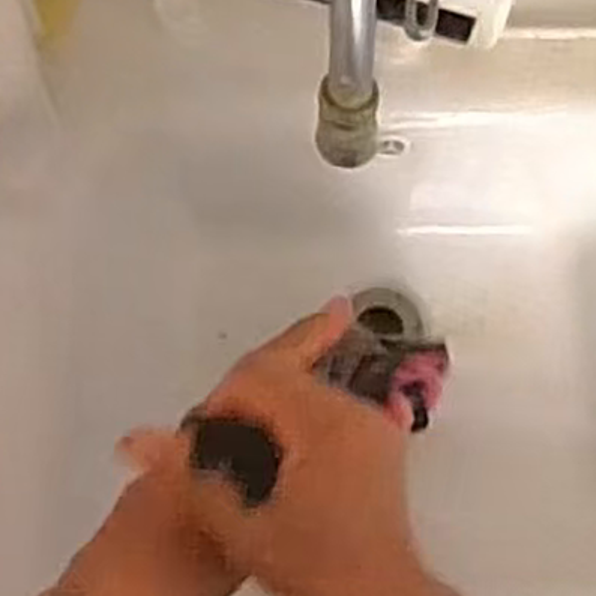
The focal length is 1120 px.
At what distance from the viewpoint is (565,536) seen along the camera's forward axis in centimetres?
76.2

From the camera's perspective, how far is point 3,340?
25.66 inches

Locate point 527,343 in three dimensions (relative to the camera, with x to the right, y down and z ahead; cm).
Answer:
(16.5, 3.2, 79.4)

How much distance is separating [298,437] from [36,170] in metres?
0.298

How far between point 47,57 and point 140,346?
7.04 inches

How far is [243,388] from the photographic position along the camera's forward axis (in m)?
0.432

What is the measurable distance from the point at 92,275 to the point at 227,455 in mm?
276

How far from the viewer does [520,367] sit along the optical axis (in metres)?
0.797

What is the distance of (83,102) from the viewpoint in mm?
658

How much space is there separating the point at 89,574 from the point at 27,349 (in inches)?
9.01

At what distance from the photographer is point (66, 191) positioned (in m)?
0.661

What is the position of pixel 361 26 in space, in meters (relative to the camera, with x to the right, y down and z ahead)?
(0.025, -0.104, 0.442)

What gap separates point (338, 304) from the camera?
560mm

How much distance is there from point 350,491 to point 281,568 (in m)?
0.039

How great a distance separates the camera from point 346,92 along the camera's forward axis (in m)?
0.460

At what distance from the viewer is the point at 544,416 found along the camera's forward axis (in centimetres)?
78.5

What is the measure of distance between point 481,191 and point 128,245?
26.1 cm

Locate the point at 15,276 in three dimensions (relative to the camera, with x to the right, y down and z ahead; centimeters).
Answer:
(-16.0, -1.1, 65.6)
